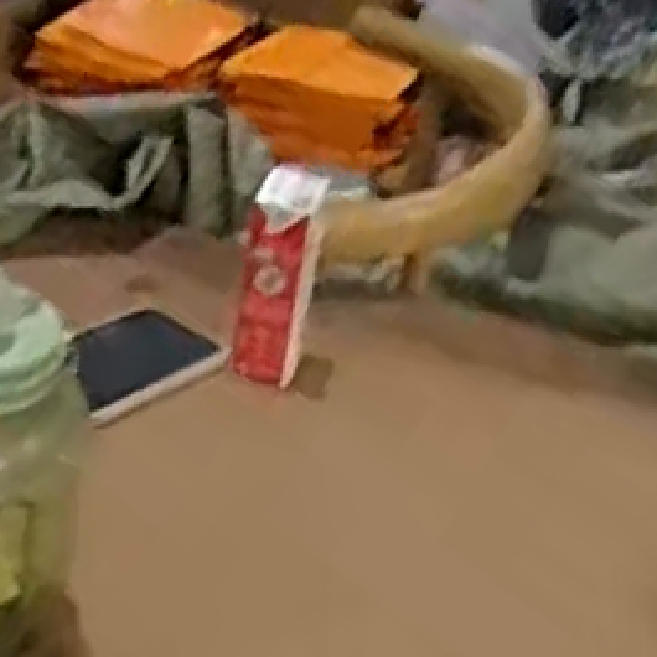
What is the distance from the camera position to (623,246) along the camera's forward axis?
49.44 inches

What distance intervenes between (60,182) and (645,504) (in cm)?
50.3

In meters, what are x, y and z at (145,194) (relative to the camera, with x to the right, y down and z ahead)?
(-0.144, -0.105, 1.158)

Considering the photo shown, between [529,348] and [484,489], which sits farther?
[529,348]

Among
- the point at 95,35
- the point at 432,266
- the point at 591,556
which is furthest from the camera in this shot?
the point at 95,35

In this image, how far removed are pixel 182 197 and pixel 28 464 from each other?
0.566 metres

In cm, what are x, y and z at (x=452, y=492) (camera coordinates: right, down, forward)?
(7.4, 9.8, 89.8)

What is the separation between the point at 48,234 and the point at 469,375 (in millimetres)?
334

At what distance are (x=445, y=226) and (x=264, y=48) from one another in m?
1.325

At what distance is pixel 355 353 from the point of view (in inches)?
40.17

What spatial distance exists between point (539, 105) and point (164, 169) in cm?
32.2

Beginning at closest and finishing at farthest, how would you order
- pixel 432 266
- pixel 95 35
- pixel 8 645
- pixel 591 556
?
pixel 8 645, pixel 591 556, pixel 432 266, pixel 95 35

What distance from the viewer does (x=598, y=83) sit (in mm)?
2898

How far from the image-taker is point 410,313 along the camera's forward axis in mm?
1076

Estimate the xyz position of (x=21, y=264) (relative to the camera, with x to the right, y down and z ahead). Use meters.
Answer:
(-0.216, -0.045, 1.032)

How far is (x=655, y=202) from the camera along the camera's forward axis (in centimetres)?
130.2

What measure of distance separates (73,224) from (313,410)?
0.969 feet

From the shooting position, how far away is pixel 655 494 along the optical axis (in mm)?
931

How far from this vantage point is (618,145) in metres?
1.493

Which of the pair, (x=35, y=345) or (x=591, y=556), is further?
(x=591, y=556)

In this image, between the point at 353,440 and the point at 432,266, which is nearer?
the point at 353,440

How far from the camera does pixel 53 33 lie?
2664 millimetres

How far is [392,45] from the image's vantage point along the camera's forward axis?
145.6 centimetres
